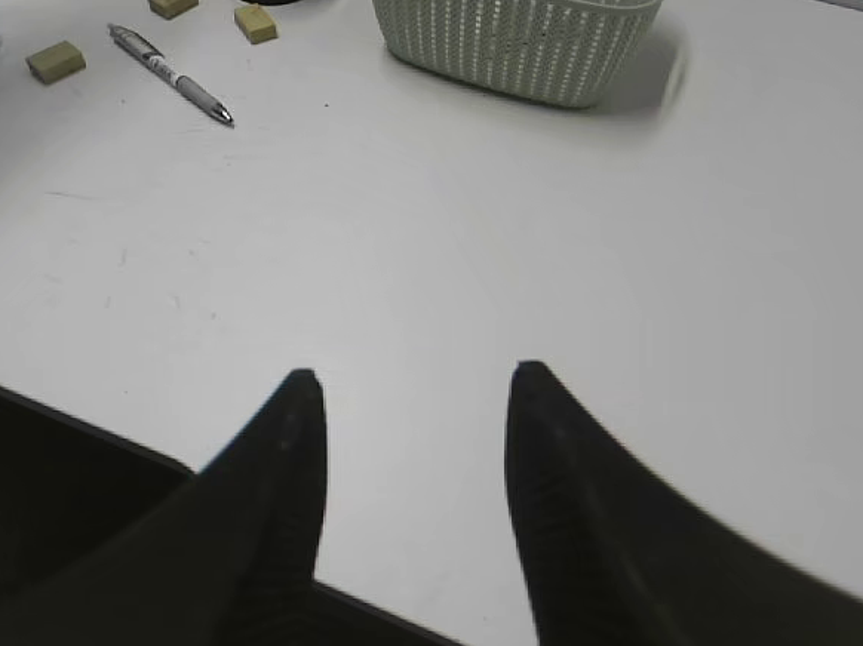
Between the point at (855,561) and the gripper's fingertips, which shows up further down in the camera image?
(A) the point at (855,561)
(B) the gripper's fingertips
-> (A) the point at (855,561)
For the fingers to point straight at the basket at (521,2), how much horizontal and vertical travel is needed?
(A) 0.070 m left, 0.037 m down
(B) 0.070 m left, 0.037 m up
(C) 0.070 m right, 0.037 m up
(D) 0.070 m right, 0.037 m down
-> (C) 0.070 m right, 0.037 m up
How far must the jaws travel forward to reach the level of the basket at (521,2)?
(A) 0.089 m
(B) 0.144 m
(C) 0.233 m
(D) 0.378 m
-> (D) 0.378 m
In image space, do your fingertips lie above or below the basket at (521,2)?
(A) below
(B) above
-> (A) below
